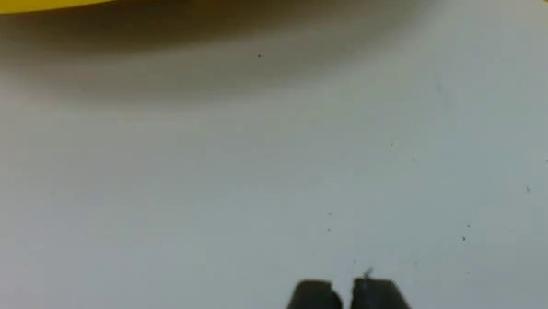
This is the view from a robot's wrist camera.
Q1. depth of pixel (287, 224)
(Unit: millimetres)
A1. 316 mm from the camera.

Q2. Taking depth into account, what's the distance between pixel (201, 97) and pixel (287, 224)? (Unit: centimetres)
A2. Somewhere around 9.1 cm.

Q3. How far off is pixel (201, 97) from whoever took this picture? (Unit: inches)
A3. 14.9 in.

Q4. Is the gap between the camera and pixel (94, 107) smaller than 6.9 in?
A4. Nope

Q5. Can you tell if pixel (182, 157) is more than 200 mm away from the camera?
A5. Yep

